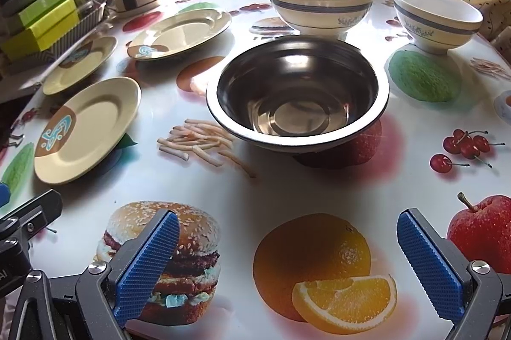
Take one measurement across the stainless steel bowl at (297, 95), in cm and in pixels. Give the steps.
Physical size ≈ 12.4 cm
Edge pixels: (206, 93), (388, 93)
Size in the image = 388 - 206 = 182 px
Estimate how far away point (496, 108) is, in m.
0.201
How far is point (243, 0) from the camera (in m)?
0.424
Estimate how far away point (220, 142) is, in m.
0.197
